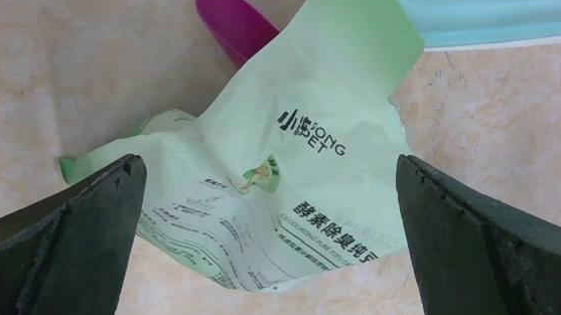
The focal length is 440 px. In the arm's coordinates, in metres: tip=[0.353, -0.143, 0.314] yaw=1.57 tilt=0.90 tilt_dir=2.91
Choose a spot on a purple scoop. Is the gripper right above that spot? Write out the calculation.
Purple scoop: pixel (237, 24)
Spot straight below the gripper: (228, 147)
Gap right in the image ≈ 0.043 m
Gap up in the image ≈ 0.101 m
Image right, in the arm's axes = (cos(yaw), sin(yaw)) = (cos(1.57), sin(1.57)) = (0.001, 1.000)
Image up, in the arm's axes = (-sin(yaw), cos(yaw)) = (-1.000, 0.001)
Move = gap right × image right + gap up × image up = 0.043 × (0.001, 1.000) + 0.101 × (-1.000, 0.001) = (-0.101, 0.043) m
New position = tip + move = (0.353, -0.143) + (-0.101, 0.043) = (0.252, -0.100) m
Distance to move = √((-0.101)² + 0.043²) = 0.110 m
Lined up (within 0.02 m)? 0.110 ≥ 0.02, so no
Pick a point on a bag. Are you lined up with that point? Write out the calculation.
Bag: pixel (270, 210)
Spot straight below the gripper: (228, 147)
Gap right in the image ≈ 0.035 m
Gap up in the image ≈ -0.044 m
Image right, in the arm's axes = (cos(yaw), sin(yaw)) = (cos(1.57), sin(1.57)) = (0.001, 1.000)
Image up, in the arm's axes = (-sin(yaw), cos(yaw)) = (-1.000, 0.001)
Move = gap right × image right + gap up × image up = 0.035 × (0.001, 1.000) + (-0.044) × (-1.000, 0.001) = (0.044, 0.035) m
New position = tip + move = (0.353, -0.143) + (0.044, 0.035) = (0.397, -0.108) m
Distance to move = √(0.044² + 0.035²) = 0.056 m
Lined up (within 0.02 m)? 0.056 ≥ 0.02, so no
